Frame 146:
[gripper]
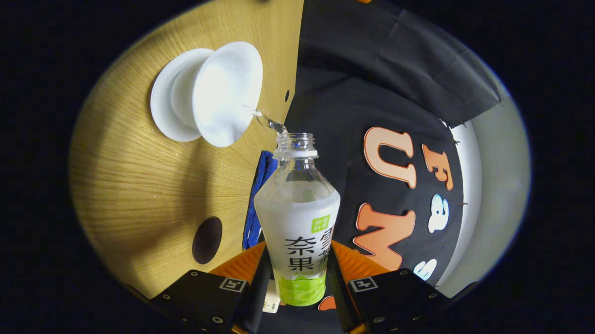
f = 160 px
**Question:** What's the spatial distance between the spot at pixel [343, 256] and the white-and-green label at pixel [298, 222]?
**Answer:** ~5.9 cm

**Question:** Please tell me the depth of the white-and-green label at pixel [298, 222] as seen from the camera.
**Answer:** ~7.7 cm

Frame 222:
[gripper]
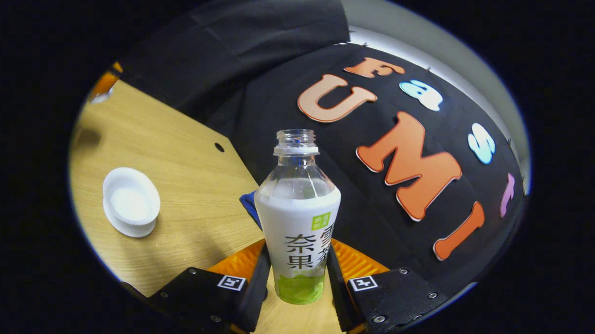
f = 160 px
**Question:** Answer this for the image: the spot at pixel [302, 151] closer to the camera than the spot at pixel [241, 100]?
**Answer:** Yes

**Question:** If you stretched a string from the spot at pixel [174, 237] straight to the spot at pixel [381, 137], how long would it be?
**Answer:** ~58.5 cm

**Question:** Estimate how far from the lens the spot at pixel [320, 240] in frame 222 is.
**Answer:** ~8.5 cm

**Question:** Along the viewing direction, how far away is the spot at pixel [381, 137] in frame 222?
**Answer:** ~44.2 cm

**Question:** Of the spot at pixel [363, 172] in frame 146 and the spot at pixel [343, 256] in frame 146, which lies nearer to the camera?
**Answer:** The spot at pixel [343, 256] in frame 146

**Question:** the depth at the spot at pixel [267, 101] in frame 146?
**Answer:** ~35.2 cm

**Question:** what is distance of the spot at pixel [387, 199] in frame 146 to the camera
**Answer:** ~50.7 cm

